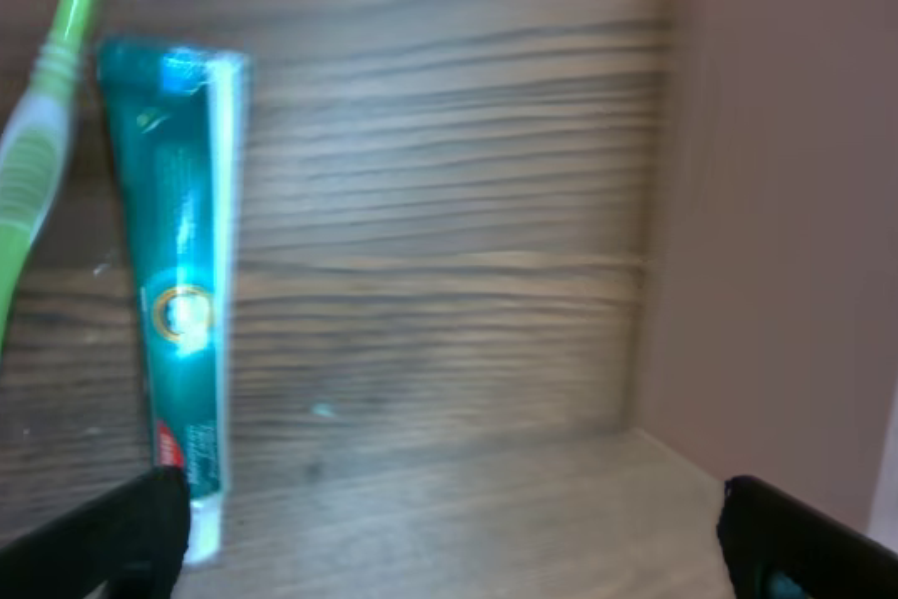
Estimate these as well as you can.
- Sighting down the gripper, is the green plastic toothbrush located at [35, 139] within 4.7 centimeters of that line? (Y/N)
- N
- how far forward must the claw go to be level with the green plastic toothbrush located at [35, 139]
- 6.4 centimeters
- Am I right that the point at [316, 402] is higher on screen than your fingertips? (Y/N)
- Y
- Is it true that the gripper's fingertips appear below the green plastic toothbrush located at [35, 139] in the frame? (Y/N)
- Y
